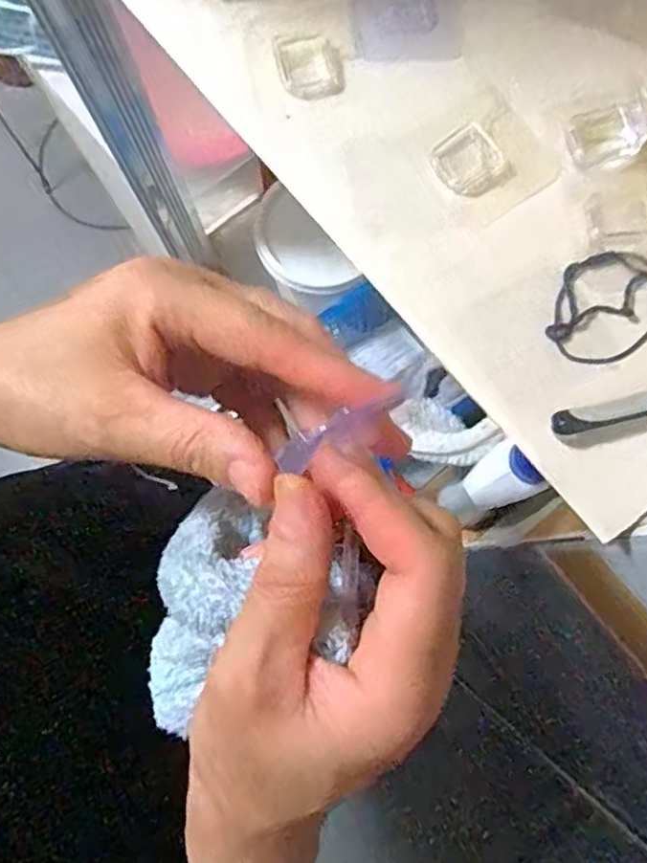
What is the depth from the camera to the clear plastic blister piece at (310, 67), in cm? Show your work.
Edge pixels: (277, 67), (343, 67)
True size parallel to the image plane ≈ 3.3 cm
Apparent size = 343 − 277 = 66 px
Focal length ≈ 650 px
Distance = focal length × true size / apparent size = 650 × 3.3 / 66 = 32.5 cm
